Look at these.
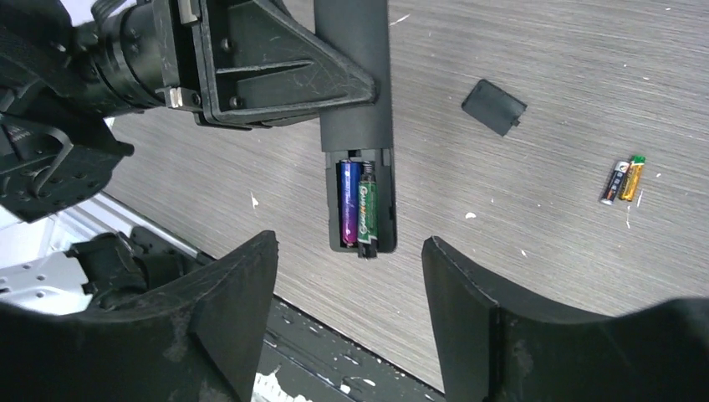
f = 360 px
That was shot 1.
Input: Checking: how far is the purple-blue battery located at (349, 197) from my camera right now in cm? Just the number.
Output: 19.0
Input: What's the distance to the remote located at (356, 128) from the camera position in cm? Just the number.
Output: 18.4
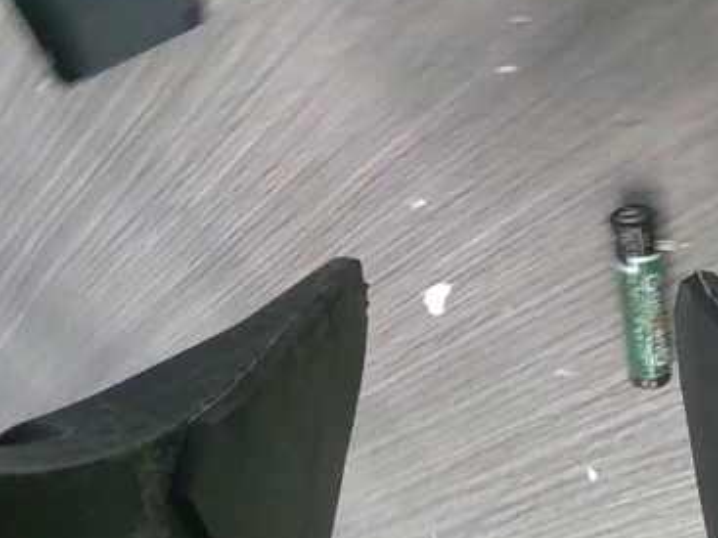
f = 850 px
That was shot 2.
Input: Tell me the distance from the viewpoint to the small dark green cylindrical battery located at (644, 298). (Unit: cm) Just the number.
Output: 17.7
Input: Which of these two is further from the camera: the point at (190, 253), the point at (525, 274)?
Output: point at (190, 253)
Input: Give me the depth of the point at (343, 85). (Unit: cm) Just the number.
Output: 20.2
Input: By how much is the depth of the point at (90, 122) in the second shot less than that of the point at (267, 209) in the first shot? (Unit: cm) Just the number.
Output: 22.5
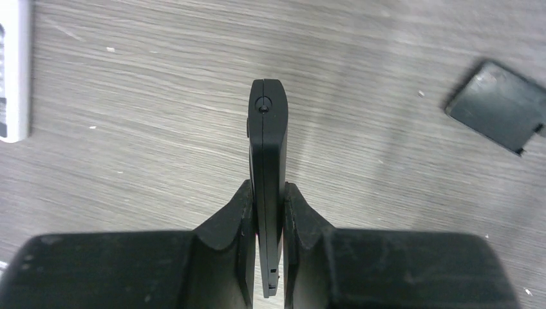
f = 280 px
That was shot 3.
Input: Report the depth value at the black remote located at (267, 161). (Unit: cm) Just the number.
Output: 8.9
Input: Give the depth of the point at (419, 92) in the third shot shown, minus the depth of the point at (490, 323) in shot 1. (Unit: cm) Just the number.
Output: 10.1
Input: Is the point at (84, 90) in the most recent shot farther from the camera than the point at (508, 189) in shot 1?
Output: No.
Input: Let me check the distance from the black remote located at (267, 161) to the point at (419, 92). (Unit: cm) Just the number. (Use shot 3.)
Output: 13.8
